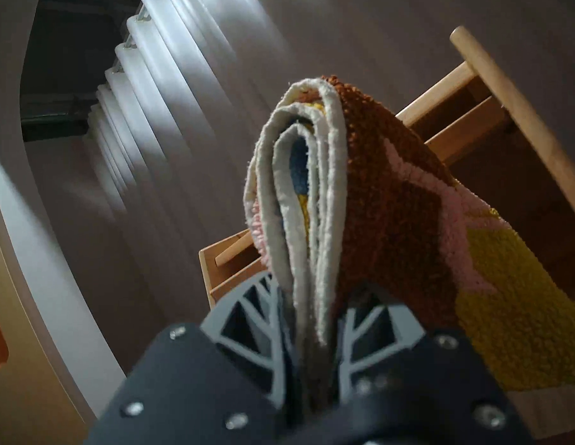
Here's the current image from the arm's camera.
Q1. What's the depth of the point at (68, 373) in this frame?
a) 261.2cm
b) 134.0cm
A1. b

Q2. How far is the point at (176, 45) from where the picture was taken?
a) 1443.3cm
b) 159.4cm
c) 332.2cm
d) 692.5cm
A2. b

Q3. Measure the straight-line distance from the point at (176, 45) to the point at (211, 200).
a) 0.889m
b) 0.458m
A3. a

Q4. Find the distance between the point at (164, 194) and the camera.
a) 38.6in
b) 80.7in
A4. b

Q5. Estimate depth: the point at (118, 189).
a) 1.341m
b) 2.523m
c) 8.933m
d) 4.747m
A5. b

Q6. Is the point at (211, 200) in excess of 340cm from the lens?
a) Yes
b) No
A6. b

